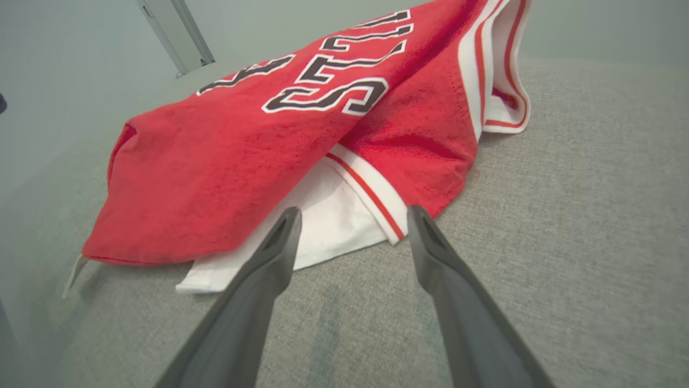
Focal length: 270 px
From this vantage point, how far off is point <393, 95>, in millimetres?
149 mm

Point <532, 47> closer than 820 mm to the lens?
yes

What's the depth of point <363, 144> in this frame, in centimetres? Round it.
16 cm

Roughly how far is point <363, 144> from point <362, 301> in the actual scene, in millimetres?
88 mm

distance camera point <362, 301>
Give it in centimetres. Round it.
13 cm

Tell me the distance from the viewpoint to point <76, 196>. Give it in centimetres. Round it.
28 cm

